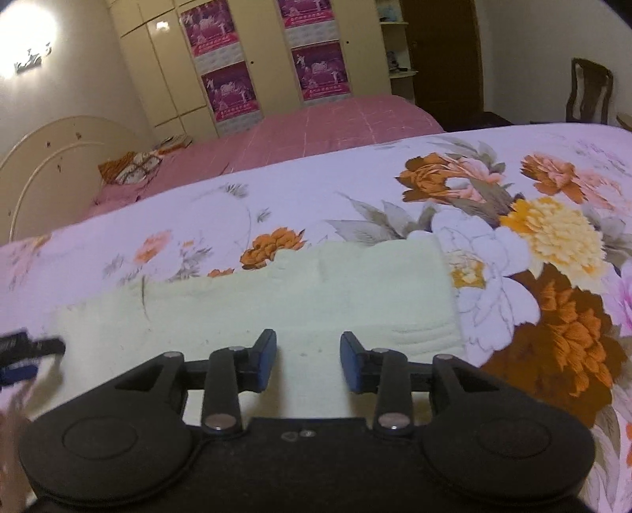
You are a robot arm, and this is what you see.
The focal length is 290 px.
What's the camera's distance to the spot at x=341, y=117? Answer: It's about 1.40 meters away.
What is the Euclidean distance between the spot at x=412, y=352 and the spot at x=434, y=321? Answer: roughly 0.03 meters
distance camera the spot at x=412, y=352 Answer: 0.14 meters, roughly.
